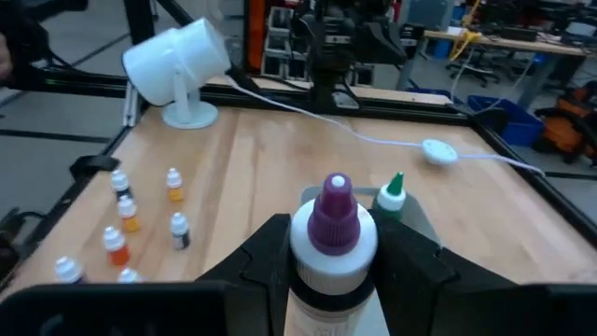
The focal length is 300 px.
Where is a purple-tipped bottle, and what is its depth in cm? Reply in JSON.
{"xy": [334, 227], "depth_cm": 8.1}
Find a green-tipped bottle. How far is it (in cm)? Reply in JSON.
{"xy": [388, 202], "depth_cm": 31.9}
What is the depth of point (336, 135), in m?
0.60
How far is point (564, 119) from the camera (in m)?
2.23
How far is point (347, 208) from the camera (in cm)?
8.0
